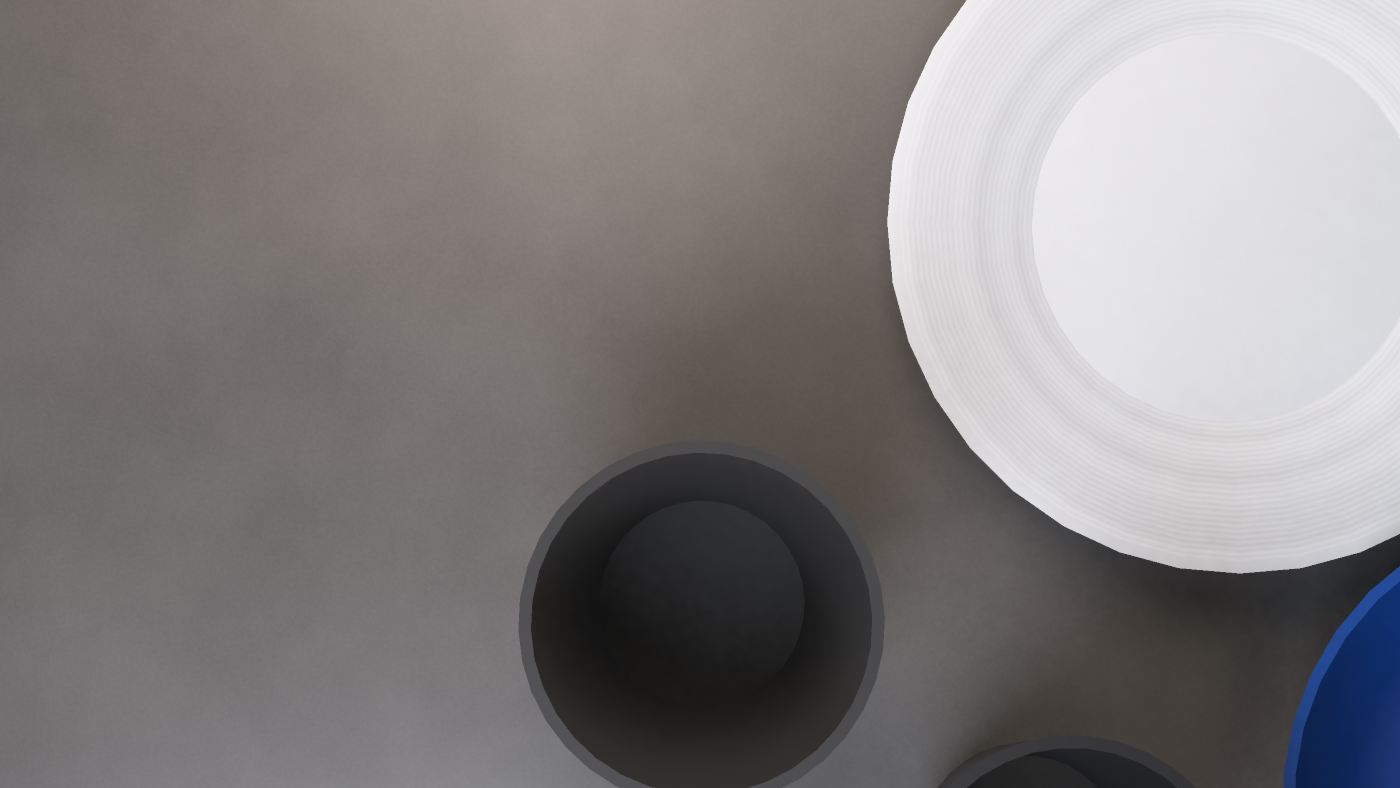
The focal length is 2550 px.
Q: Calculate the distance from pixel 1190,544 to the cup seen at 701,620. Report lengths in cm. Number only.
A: 13.1
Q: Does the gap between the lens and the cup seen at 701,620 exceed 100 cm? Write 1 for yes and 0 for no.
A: 0
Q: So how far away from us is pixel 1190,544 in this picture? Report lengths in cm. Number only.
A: 67.2
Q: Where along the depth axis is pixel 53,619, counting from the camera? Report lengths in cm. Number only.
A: 69.0
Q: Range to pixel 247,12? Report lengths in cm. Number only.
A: 69.3
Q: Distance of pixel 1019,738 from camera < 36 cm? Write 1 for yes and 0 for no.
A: 0
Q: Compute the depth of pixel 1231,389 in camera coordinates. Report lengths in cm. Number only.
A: 68.7
